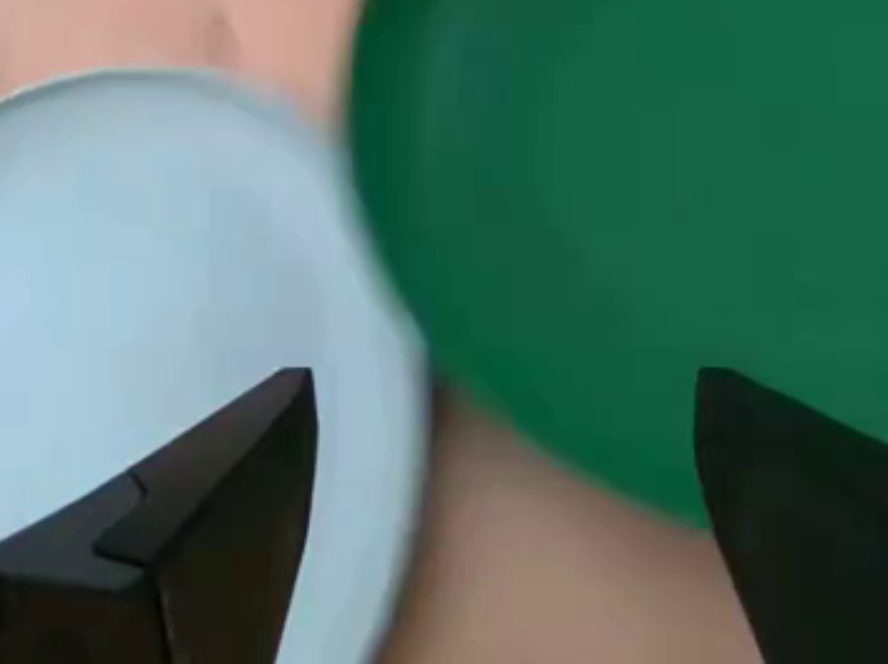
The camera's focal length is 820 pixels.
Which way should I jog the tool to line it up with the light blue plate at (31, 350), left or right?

left

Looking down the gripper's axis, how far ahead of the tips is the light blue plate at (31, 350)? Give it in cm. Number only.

15.1

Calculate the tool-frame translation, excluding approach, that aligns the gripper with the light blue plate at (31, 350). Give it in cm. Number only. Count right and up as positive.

(-14.6, -6.3)

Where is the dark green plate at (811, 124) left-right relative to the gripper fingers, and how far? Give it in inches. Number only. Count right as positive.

3.4

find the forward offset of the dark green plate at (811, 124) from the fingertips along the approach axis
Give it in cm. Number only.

11.7

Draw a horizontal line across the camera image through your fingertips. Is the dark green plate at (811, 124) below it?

no

